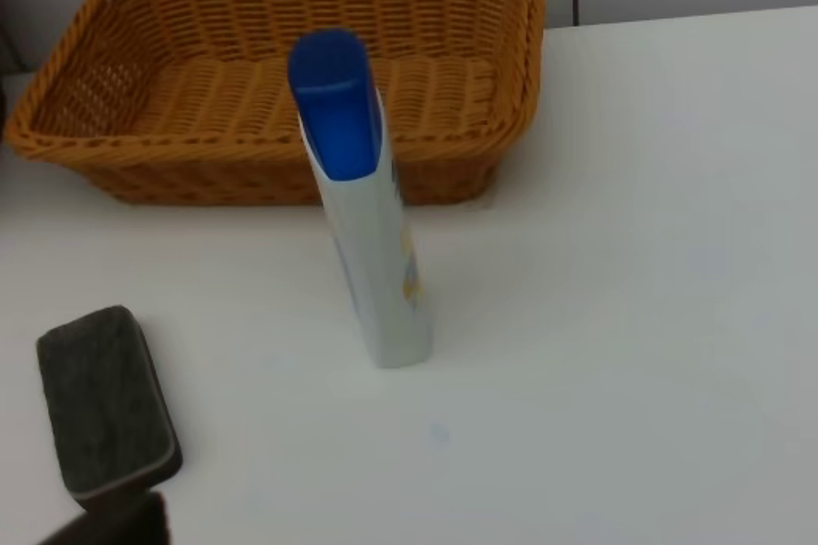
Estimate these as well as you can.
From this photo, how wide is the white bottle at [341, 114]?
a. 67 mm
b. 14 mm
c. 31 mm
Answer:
c
